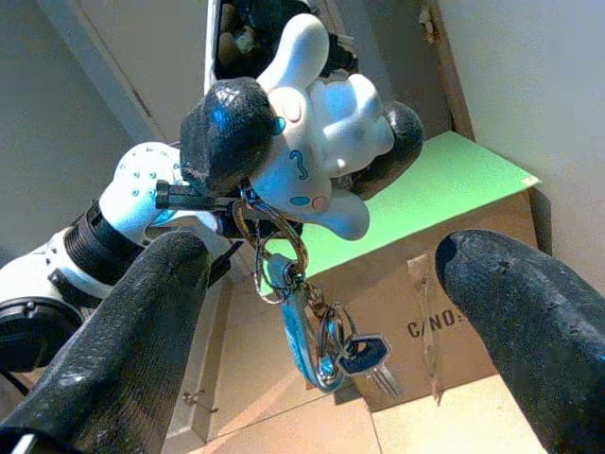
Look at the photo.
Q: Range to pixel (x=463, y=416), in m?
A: 0.873 m
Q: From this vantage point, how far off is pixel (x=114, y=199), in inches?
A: 9.7 in
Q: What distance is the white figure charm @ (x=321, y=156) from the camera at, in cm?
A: 12.8 cm
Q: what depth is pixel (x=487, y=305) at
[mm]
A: 84 mm
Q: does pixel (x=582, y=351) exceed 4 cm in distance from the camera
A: yes
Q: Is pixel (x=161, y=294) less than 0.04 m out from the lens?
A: no
